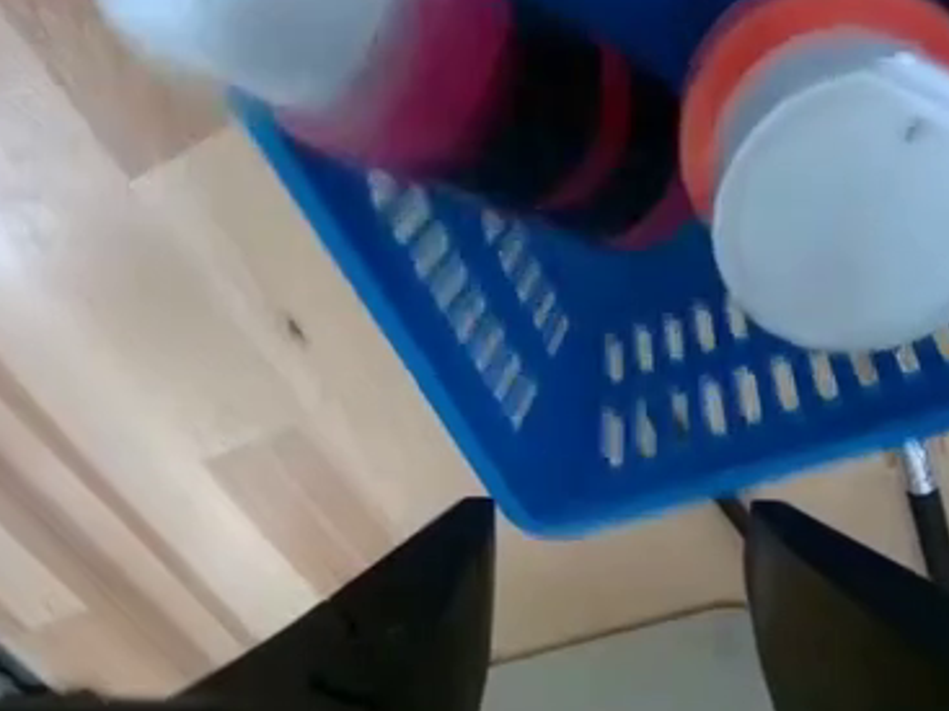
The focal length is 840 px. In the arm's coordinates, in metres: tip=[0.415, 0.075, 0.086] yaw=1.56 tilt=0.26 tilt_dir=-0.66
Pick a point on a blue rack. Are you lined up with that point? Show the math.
Blue rack: at (627, 407)
Spot straight below the gripper: (660, 253)
Gap right in the picture ≈ -0.004 m
Gap up in the picture ≈ -0.022 m
Picture right, in the arm's axes = (cos(yaw), sin(yaw)) = (cos(1.56), sin(1.56)) = (0.011, 1.000)
Picture up, in the arm's axes = (-sin(yaw), cos(yaw)) = (-1.000, 0.011)
Move = gap right · picture right + gap up · picture up = -0.004 · (0.011, 1.000) + (-0.022) · (-1.000, 0.011) = (0.022, -0.004) m
Target = tip + move = (0.415, 0.075) + (0.022, -0.004) = (0.437, 0.071) m
Length of the move = √(0.022² + (-0.004)²) = 0.022 m
Lined up (within 0.02 m)? 0.022 ≥ 0.02, so no
